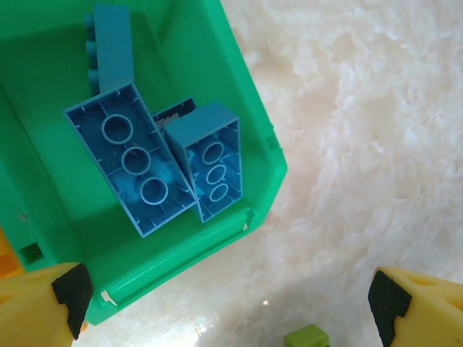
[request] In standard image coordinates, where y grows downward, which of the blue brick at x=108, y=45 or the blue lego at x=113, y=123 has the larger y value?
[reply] The blue lego.
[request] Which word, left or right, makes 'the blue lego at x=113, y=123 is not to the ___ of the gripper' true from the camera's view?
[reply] Right.
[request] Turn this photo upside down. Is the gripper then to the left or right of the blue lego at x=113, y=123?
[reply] Left.
